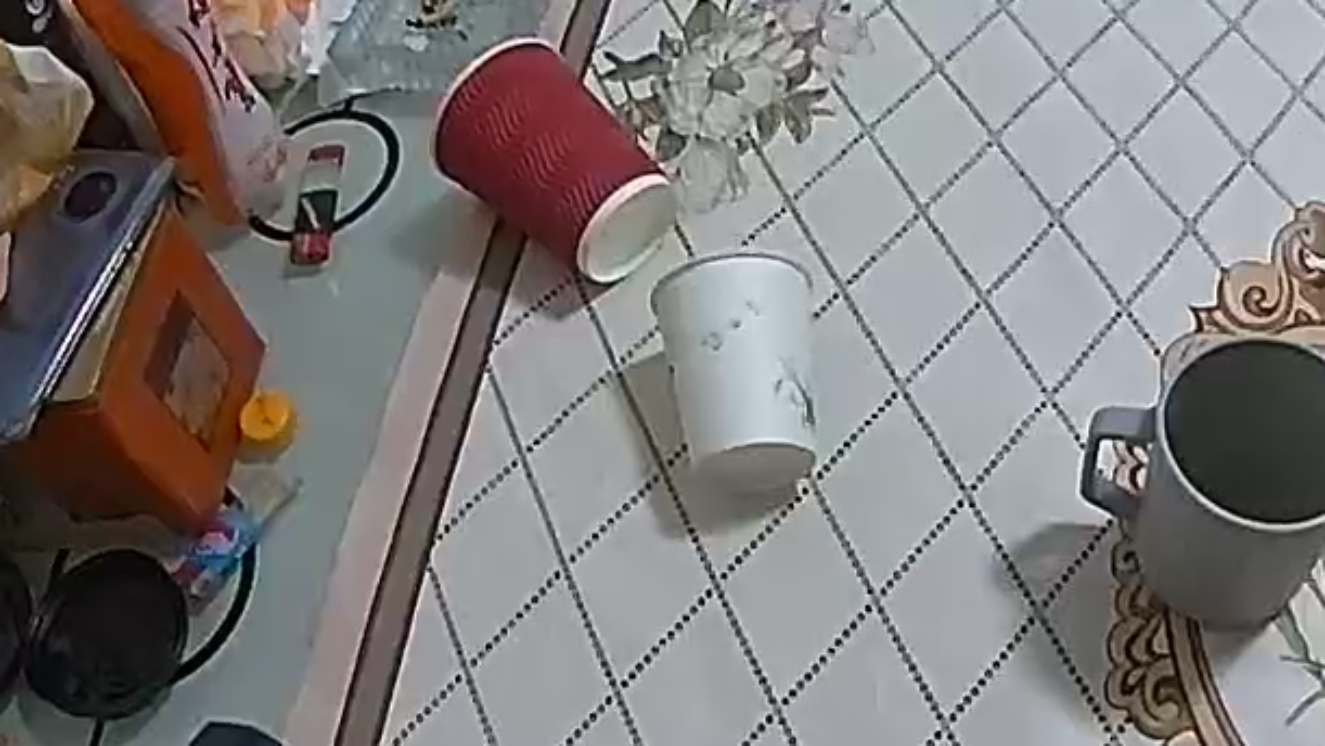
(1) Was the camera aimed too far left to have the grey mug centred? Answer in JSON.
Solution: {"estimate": "yes"}
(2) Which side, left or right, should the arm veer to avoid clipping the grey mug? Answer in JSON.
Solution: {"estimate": "left"}
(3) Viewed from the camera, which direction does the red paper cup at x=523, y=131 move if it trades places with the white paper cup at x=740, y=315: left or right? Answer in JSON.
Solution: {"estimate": "right"}
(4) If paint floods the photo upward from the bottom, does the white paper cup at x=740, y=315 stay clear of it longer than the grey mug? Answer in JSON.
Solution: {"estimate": "yes"}
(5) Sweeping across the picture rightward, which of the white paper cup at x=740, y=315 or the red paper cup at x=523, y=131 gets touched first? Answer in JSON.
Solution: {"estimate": "the red paper cup"}
